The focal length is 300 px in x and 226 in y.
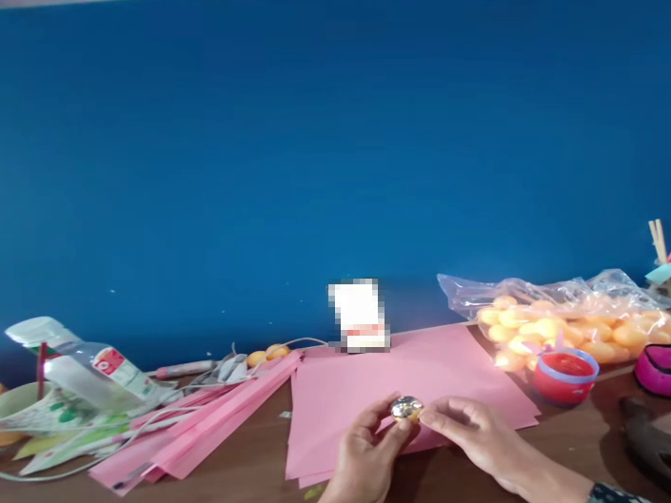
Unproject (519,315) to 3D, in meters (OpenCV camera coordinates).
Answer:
(0.280, 0.128, 0.399)

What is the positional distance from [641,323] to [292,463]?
519mm

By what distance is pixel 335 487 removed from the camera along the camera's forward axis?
228 mm

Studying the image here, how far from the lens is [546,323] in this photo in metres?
0.358

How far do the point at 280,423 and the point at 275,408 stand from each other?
0.035 meters

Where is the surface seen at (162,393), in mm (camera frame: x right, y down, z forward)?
(-266, 296, 480)

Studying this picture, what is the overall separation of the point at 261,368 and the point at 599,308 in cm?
52.2

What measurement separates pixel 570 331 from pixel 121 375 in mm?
634

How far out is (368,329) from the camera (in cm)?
49.6

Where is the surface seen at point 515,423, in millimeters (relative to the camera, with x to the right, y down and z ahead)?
(209, 269, 280)

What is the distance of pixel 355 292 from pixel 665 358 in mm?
463

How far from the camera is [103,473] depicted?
356 mm

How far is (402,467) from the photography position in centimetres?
27.1

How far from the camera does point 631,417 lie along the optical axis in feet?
0.796

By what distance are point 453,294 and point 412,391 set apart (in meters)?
0.212

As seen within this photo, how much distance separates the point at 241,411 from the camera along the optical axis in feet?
1.295

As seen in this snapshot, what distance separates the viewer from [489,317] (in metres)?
0.431

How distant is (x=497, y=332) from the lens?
0.416 meters
